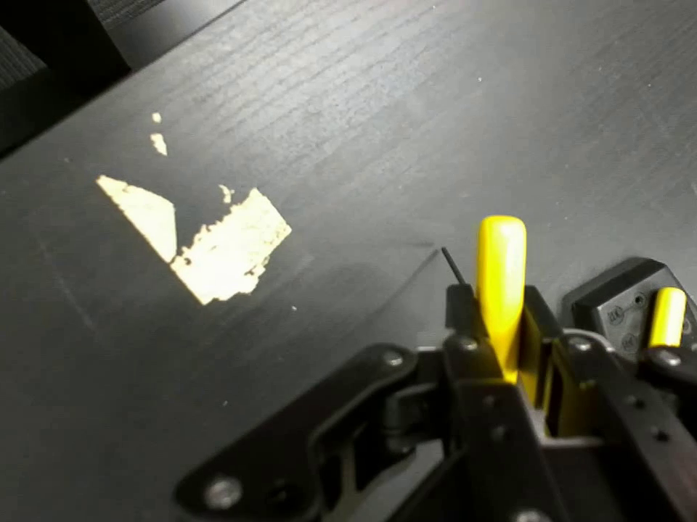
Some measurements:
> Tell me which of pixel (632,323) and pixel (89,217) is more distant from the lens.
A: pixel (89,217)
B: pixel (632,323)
B: pixel (632,323)
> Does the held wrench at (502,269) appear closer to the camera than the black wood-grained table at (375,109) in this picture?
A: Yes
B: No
A: Yes
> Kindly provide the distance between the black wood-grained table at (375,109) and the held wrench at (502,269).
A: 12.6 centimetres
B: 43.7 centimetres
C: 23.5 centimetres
A: 12.6 centimetres
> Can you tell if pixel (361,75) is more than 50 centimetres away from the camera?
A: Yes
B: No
B: No
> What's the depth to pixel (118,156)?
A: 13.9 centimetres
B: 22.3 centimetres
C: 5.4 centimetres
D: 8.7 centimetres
B: 22.3 centimetres
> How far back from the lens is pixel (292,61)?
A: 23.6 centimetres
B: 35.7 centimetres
A: 23.6 centimetres
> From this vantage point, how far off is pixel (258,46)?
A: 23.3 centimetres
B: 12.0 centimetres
A: 23.3 centimetres
